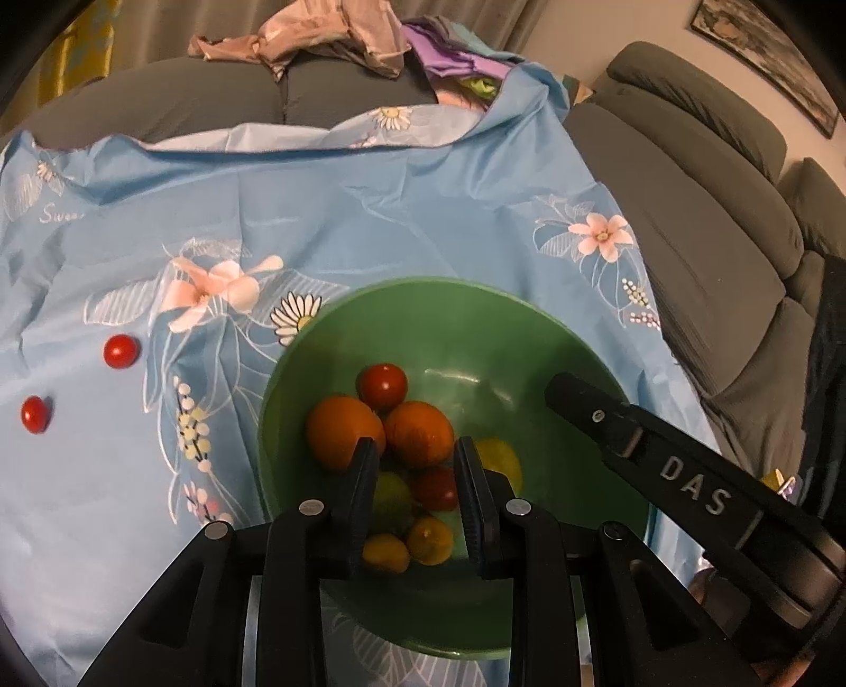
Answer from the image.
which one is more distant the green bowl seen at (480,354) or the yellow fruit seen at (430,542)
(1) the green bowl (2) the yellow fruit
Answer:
1
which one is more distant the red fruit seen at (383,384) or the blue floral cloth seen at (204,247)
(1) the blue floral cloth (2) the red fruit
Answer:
1
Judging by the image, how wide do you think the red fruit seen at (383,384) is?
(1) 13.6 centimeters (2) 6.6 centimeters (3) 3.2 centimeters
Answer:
3
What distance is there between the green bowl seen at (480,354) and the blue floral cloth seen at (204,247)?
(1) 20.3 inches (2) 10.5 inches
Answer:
2
